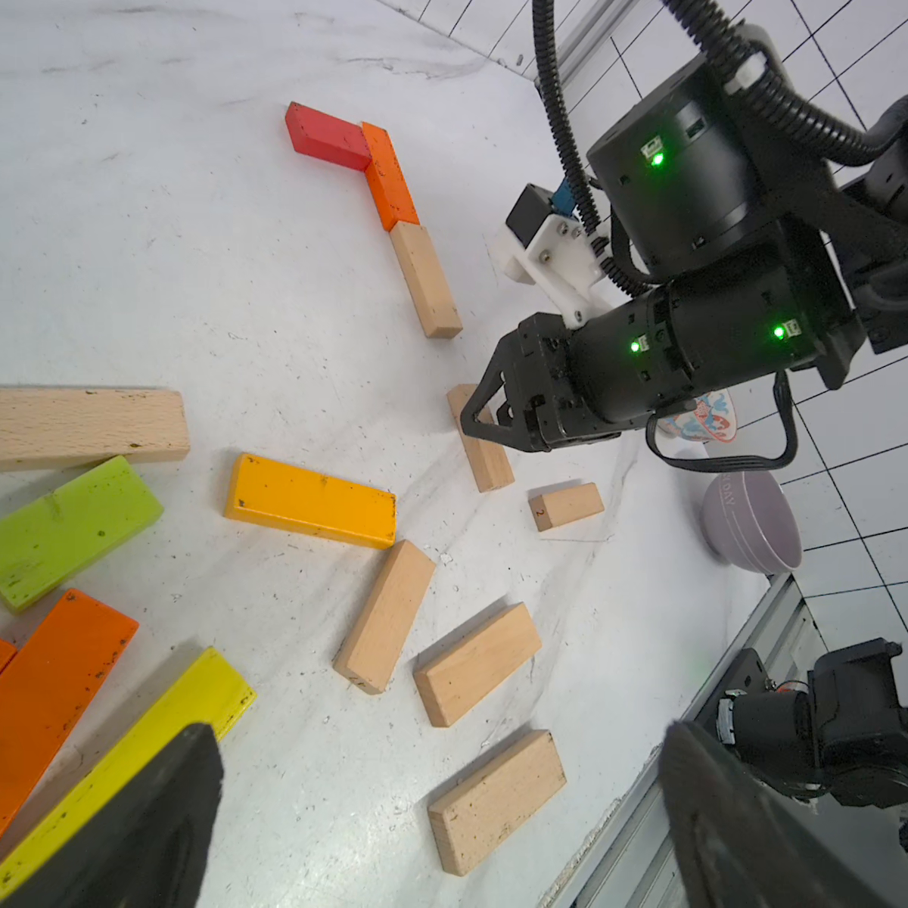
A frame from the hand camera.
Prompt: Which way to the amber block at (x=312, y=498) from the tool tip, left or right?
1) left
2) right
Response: 1) left

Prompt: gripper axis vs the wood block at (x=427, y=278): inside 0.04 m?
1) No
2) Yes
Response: 2) Yes

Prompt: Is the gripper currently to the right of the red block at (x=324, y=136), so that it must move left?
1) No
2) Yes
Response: 2) Yes

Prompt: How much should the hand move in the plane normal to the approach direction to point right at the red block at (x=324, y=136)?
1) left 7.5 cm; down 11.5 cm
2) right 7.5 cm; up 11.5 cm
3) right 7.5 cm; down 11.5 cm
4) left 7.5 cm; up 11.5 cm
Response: 4) left 7.5 cm; up 11.5 cm

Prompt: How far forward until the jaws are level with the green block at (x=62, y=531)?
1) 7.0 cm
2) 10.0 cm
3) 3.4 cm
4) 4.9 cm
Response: 2) 10.0 cm

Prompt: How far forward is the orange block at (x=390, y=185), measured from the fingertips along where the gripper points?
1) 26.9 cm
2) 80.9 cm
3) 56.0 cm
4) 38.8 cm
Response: 4) 38.8 cm

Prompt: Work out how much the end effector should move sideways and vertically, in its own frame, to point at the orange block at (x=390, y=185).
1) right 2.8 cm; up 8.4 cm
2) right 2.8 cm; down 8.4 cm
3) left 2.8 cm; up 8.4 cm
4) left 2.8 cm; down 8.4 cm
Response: 3) left 2.8 cm; up 8.4 cm

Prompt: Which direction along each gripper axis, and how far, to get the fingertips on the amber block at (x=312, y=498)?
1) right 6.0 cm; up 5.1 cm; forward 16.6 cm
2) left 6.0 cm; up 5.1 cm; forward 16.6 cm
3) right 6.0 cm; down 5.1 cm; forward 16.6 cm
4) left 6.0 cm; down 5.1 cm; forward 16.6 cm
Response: 4) left 6.0 cm; down 5.1 cm; forward 16.6 cm

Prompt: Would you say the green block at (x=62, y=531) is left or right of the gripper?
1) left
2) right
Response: 1) left

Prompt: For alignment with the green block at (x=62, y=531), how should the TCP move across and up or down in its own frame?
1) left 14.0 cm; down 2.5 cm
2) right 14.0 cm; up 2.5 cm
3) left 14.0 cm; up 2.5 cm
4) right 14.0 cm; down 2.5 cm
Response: 1) left 14.0 cm; down 2.5 cm

